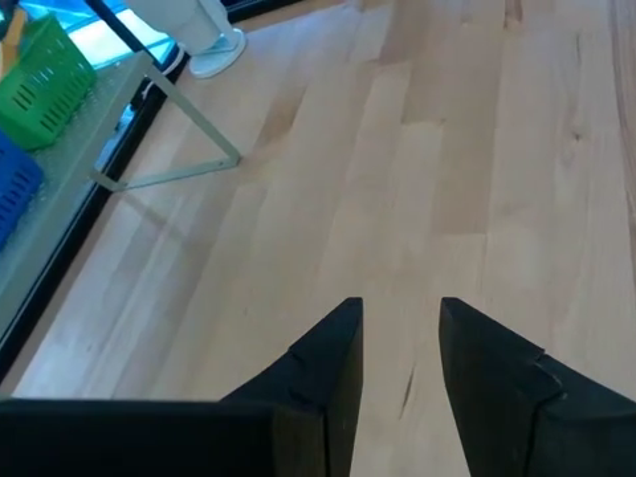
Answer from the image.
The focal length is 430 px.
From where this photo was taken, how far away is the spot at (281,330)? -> Depth: 0.365 meters.
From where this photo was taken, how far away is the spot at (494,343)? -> Depth: 0.075 meters.
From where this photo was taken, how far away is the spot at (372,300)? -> Depth: 0.336 meters.
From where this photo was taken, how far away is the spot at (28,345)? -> Depth: 0.532 meters.
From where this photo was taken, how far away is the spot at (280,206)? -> Depth: 0.447 meters.
